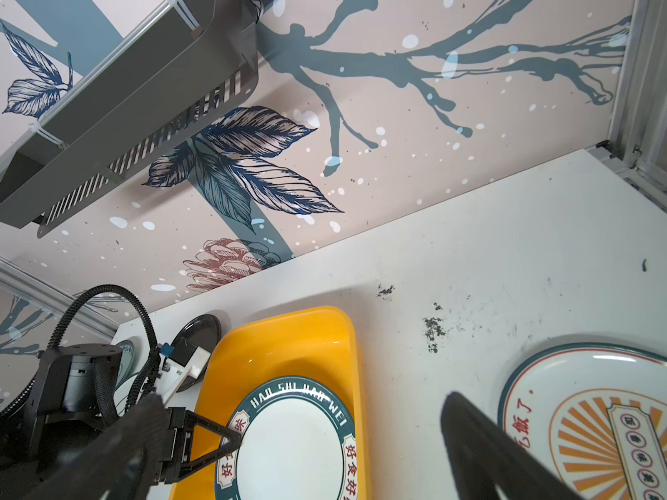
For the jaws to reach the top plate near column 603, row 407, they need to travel 28.0 centimeters right, 15.4 centimeters down and 11.1 centimeters forward.
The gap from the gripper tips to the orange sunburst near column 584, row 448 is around 32.0 centimeters.
